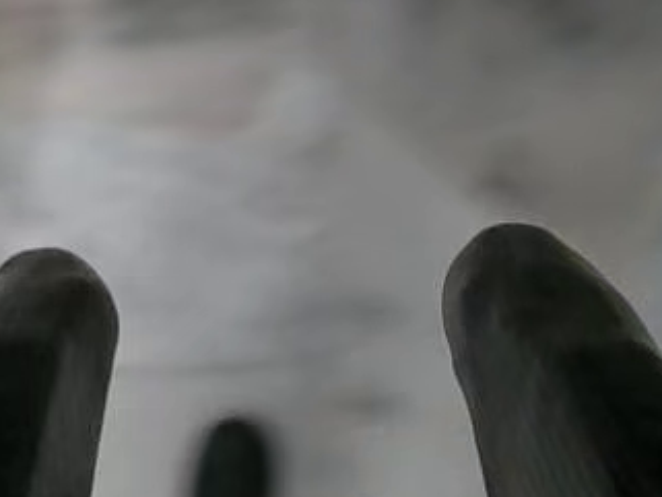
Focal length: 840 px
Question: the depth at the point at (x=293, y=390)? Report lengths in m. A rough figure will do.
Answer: 0.63 meters

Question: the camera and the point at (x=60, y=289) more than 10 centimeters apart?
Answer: no

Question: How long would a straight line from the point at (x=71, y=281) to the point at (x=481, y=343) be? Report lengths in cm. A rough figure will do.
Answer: 5 centimeters

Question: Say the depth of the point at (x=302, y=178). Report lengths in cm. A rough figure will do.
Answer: 65 centimeters

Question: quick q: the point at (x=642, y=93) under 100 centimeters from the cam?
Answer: yes

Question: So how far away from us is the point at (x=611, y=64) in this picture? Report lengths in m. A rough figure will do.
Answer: 0.79 meters

